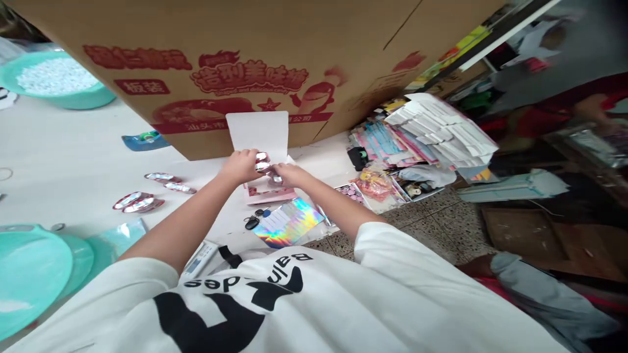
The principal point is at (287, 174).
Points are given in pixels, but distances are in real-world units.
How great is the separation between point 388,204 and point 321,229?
38.7cm

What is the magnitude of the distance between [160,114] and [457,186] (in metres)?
3.014

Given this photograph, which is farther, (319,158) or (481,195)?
(481,195)

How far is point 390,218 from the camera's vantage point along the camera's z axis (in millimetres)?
1516

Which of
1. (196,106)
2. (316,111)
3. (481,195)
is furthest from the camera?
(481,195)

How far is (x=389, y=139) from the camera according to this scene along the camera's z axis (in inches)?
26.66

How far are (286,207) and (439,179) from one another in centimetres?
71.4

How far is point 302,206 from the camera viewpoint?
0.664 meters

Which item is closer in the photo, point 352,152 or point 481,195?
point 352,152

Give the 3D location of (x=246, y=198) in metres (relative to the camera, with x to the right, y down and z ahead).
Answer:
(-0.160, 0.123, 0.605)

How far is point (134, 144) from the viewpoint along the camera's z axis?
588 mm

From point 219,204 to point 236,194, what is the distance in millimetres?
297

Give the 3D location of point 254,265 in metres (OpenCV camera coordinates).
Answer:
(-0.053, 0.191, 0.244)

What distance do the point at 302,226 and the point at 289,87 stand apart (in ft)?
2.042

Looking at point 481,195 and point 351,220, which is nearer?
point 351,220

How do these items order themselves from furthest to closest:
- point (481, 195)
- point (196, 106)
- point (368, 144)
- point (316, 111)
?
point (481, 195) > point (368, 144) > point (316, 111) > point (196, 106)

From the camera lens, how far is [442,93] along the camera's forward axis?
1800 millimetres

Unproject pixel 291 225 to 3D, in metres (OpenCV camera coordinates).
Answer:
(0.015, 0.270, 0.623)

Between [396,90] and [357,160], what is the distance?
1.336ft

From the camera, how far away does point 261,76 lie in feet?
1.087

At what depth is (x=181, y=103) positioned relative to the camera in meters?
0.351

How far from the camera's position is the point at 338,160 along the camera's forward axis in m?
0.807

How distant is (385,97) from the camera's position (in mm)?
659
